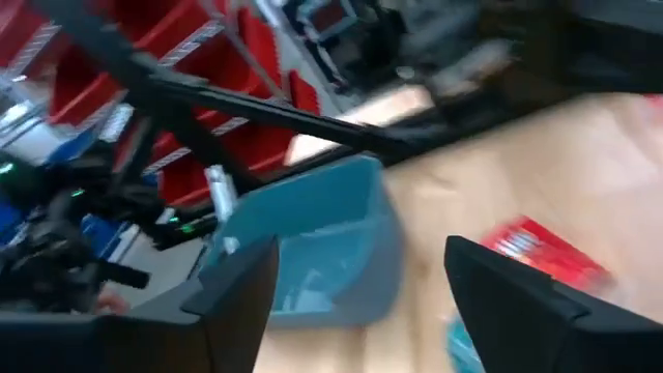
Which side of the gripper jaws is the red packet at <521, 238> on in the image, right or left?
right
In image coordinates, is the red packet at <521, 238> located right or left of the teal bin at <325, 208>?
right
When the red packet at <521, 238> is moved over to the teal bin at <325, 208>, does it end up farther from the camera or closer to it?
farther
